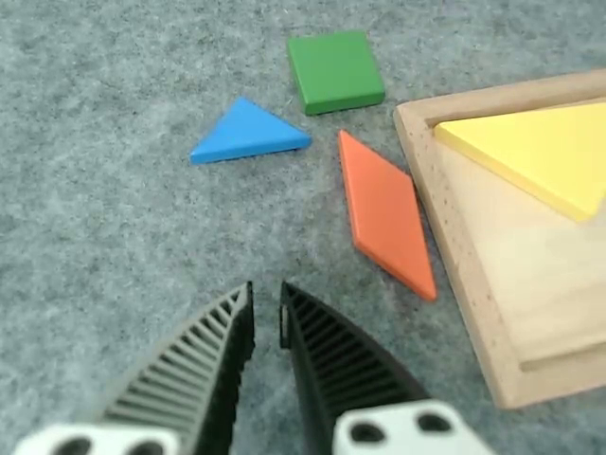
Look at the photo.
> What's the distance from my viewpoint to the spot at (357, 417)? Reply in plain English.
The spot at (357, 417) lies at roughly 75 millimetres from the camera.
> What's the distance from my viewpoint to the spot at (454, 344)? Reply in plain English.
The spot at (454, 344) lies at roughly 141 millimetres from the camera.
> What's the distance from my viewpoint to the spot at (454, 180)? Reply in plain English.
The spot at (454, 180) lies at roughly 164 millimetres from the camera.
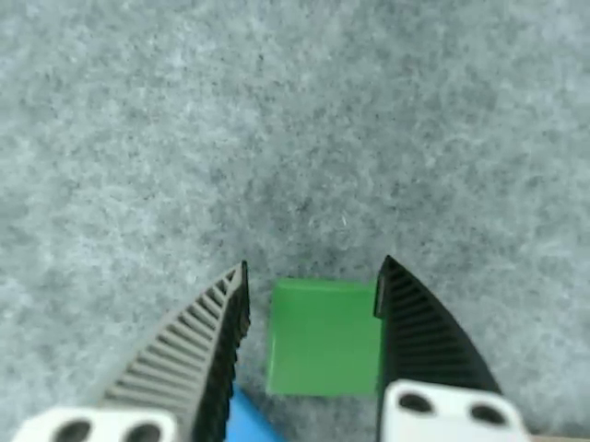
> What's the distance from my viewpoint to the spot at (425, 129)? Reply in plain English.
The spot at (425, 129) lies at roughly 134 millimetres from the camera.
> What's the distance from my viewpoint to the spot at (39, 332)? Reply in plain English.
The spot at (39, 332) lies at roughly 125 millimetres from the camera.
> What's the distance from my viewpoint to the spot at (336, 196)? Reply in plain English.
The spot at (336, 196) lies at roughly 133 millimetres from the camera.
